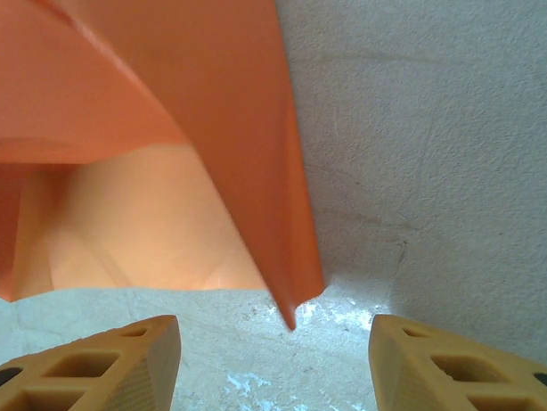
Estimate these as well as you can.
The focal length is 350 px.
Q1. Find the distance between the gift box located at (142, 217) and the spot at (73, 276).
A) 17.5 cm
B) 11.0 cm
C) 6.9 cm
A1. C)

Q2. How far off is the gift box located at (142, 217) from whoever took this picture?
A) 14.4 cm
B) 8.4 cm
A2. A)

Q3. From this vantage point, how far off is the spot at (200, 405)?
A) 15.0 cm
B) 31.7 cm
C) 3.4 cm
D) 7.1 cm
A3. A)

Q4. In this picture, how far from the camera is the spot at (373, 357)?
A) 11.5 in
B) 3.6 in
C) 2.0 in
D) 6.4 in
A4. B)

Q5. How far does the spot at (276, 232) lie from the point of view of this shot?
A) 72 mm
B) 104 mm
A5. B)

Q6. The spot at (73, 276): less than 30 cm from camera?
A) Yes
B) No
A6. A)

